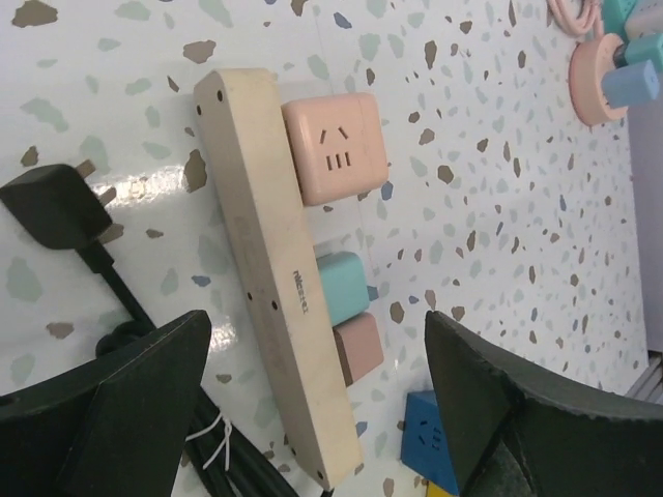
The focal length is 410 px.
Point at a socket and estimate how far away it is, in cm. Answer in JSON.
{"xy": [238, 106], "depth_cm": 19.5}
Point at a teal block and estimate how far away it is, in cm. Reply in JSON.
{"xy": [342, 268], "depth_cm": 25.9}
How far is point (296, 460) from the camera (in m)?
0.27
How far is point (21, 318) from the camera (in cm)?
19.1
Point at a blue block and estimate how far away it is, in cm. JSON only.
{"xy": [632, 85], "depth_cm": 44.3}
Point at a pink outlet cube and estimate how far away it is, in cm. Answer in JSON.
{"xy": [335, 132], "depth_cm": 21.9}
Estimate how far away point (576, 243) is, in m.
0.50
